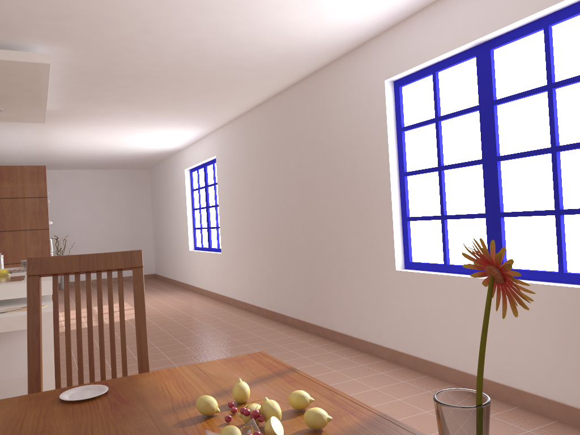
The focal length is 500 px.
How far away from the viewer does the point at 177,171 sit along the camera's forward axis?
30.7 ft

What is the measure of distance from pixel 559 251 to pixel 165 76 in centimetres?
350

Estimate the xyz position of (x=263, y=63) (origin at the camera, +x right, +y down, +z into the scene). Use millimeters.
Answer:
(-227, -1330, 4330)

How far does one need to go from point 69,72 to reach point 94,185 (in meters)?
7.16

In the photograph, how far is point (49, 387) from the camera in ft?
10.3

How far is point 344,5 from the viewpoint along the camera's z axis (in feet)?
10.7

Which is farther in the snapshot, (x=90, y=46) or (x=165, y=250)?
(x=165, y=250)

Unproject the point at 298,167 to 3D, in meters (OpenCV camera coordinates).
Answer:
(0.08, -0.50, 5.08)

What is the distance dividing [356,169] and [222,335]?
2.23 metres

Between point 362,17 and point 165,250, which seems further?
point 165,250

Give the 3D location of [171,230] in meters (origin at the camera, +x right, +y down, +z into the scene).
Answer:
(-2.33, 0.25, 9.92)

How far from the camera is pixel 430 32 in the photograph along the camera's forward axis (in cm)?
334

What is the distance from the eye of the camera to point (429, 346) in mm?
3488

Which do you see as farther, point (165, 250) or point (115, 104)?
point (165, 250)

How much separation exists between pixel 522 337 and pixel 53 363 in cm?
281

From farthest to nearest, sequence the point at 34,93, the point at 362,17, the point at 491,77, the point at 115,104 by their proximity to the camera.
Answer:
the point at 115,104
the point at 34,93
the point at 362,17
the point at 491,77

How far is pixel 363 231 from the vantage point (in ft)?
13.5

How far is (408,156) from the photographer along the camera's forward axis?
12.7 feet

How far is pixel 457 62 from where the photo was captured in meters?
3.25

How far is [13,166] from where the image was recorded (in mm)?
6155

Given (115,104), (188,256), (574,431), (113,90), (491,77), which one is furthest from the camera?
(188,256)

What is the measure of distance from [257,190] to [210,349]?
2149mm

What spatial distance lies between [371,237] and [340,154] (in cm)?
82
